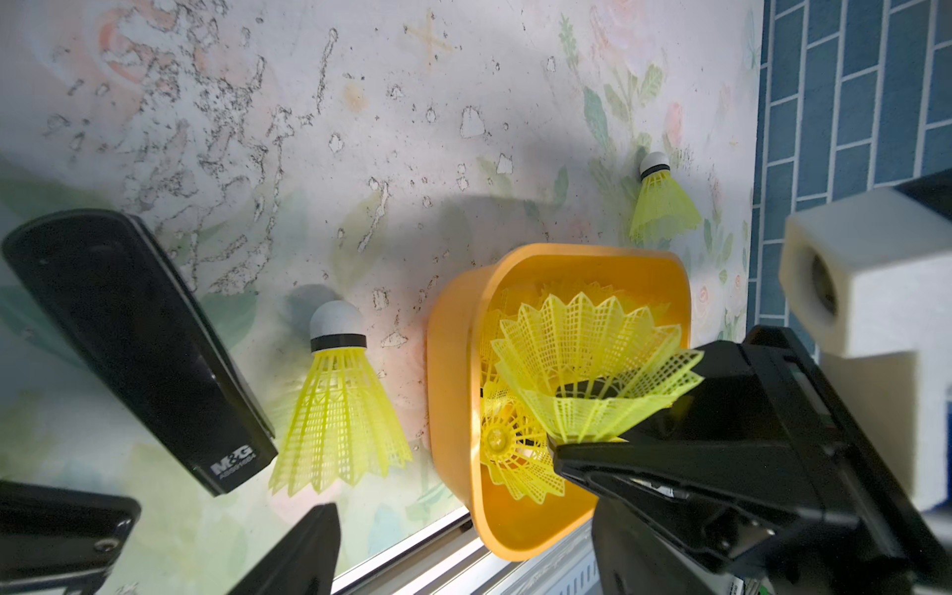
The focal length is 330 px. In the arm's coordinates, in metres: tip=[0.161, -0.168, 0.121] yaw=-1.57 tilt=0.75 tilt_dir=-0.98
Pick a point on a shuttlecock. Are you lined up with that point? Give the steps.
Shuttlecock: pixel (340, 407)
Going straight down, the gripper lands at: (363, 421)
Error right in the picture ~ -0.010 m
Error up in the picture ~ 0.007 m
Picture right, in the arm's axes = (cos(yaw), sin(yaw)) = (cos(-1.57), sin(-1.57)) = (0.001, -1.000)
Picture up, in the arm's axes = (-sin(yaw), cos(yaw)) = (1.000, 0.001)
Move = error right * picture right + error up * picture up = -0.010 * (0.001, -1.000) + 0.007 * (1.000, 0.001) = (0.007, 0.010) m
Goal = tip + move = (0.161, -0.168) + (0.007, 0.010) = (0.168, -0.158) m
Length of the move = sqrt(0.007**2 + 0.010**2) = 0.012 m
Lined up (within 0.02 m)? 0.012 < 0.02, so yes
